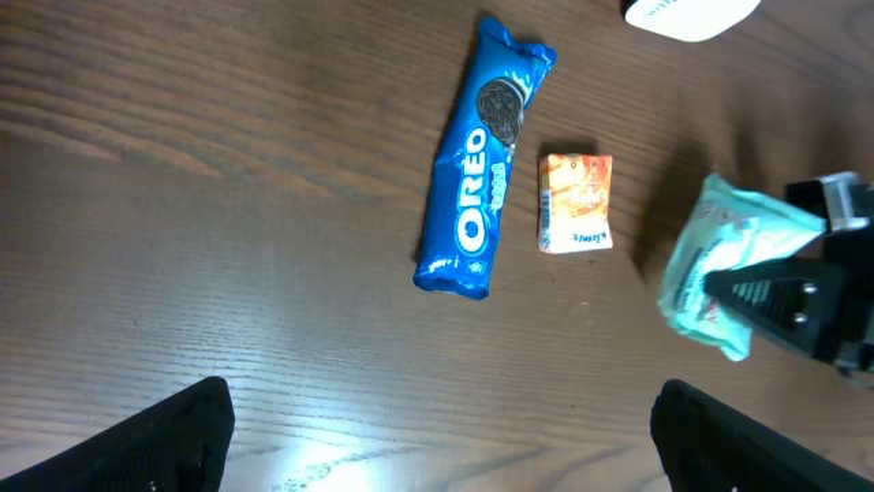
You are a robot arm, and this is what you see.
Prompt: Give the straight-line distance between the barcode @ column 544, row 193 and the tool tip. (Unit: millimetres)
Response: 266 millimetres

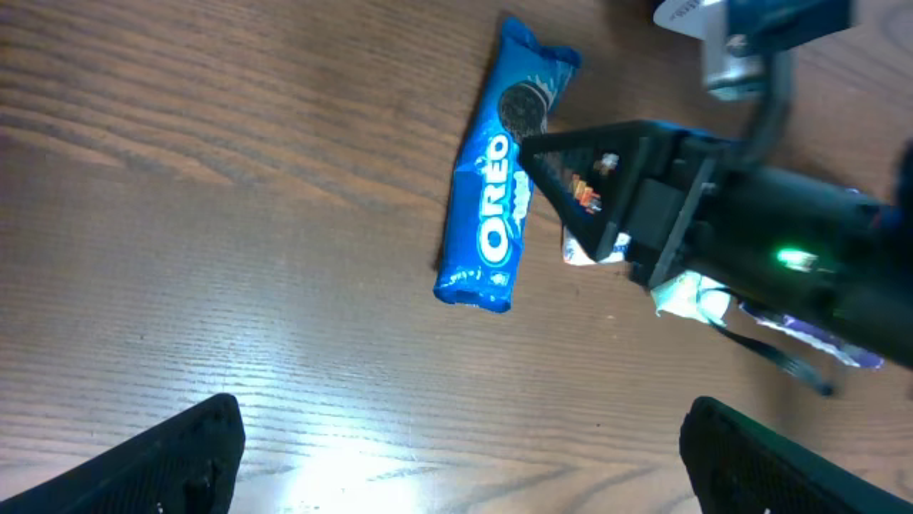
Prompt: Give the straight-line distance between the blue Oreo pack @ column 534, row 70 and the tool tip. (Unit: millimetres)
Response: 270 millimetres

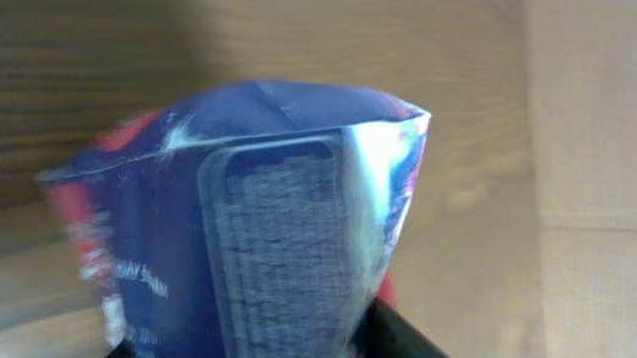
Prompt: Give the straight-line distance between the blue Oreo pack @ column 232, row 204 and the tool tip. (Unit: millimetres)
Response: 42 millimetres

